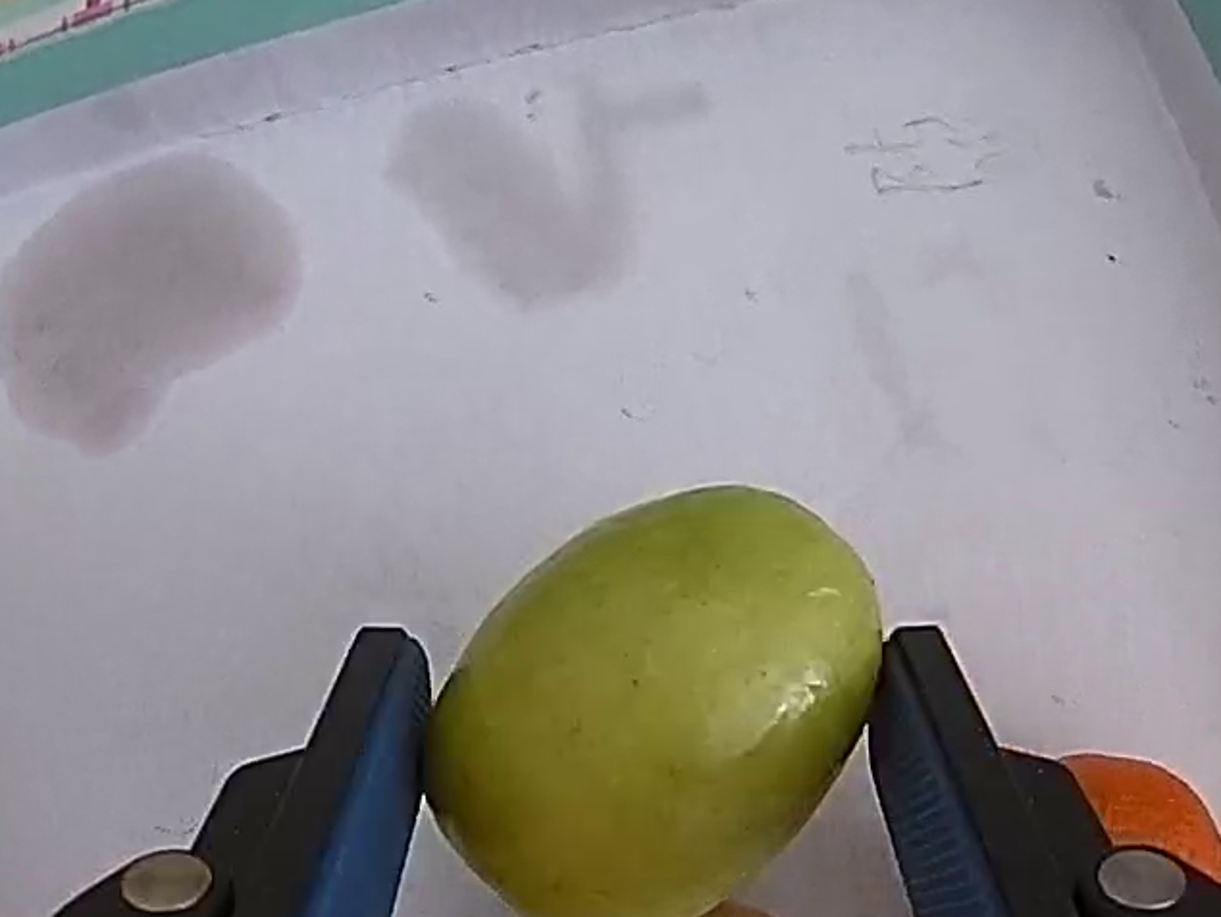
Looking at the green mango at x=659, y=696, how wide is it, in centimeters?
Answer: roughly 4.9 centimeters
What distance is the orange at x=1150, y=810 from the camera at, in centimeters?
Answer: 11.4 centimeters.
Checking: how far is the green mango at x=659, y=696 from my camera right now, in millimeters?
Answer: Depth: 104 millimeters.
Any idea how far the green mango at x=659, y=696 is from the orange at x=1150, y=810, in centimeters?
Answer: Straight line: 5.8 centimeters.
